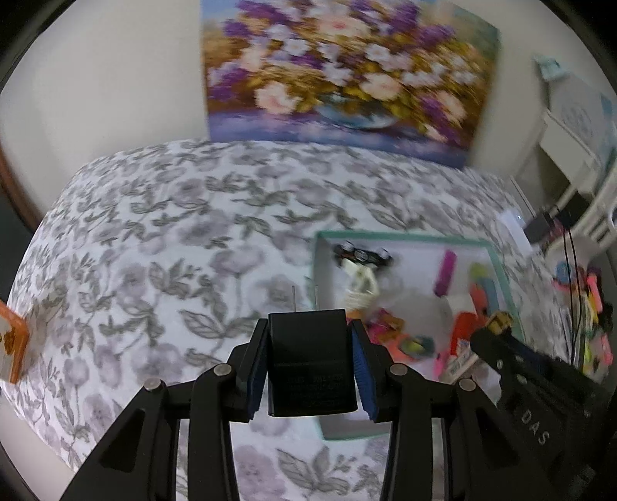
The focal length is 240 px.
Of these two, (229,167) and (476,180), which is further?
(476,180)

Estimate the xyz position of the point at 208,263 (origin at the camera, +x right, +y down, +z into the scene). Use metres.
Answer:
(-0.130, -0.002, 0.291)

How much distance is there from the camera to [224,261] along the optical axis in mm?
294

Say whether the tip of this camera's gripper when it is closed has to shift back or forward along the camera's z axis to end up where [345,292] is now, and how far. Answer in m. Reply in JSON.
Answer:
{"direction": "forward", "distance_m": 0.098}

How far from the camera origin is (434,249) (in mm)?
316

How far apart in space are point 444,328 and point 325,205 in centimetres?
24.3

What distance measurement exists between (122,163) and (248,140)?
1.111 ft

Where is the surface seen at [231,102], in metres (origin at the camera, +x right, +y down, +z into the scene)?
(-0.153, -0.330, 0.381)

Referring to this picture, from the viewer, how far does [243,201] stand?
0.35 m

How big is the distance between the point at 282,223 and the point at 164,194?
0.774 feet

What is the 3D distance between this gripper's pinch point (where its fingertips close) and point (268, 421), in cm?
14.6

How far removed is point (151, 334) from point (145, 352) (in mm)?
24

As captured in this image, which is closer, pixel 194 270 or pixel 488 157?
pixel 194 270

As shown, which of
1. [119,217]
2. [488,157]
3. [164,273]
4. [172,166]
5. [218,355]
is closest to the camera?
[218,355]

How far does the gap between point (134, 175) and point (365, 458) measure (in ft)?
2.06

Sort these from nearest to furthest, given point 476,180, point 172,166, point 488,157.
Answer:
1. point 172,166
2. point 476,180
3. point 488,157

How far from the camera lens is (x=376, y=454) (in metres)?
0.18

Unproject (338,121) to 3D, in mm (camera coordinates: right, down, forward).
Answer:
(61, -289, 412)

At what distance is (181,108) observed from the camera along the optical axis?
403 millimetres

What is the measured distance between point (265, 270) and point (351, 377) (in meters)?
0.21

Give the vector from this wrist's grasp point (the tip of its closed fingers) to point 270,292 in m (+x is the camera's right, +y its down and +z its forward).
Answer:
(-0.043, -0.002, 0.145)

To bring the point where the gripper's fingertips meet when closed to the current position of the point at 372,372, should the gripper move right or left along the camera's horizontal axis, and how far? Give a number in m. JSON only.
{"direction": "right", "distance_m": 0.024}

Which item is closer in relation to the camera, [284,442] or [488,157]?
[284,442]

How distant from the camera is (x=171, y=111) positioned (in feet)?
1.33

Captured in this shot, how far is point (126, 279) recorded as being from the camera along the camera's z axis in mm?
266

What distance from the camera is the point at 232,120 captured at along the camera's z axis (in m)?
0.41

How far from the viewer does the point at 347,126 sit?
41.8 cm
